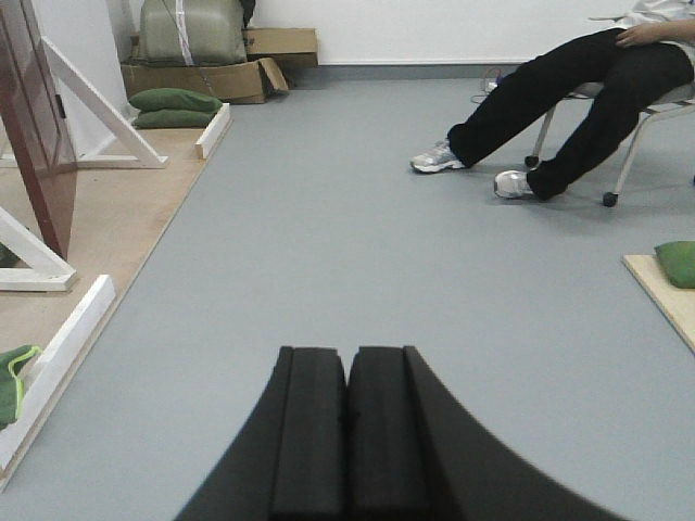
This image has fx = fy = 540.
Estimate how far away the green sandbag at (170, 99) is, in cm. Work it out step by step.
Actual size ~ 47.3 cm
Opposite edges: (129, 99), (218, 100)
Size in the image = sqrt((218 - 129)**2 + (100 - 99)**2) = 89 px
Distance = focal length * actual size / size in the image = 540 * 47.3 / 89 = 287.0 cm
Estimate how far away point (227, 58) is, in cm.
319.9
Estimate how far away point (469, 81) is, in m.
3.759
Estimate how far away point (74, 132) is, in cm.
245.1
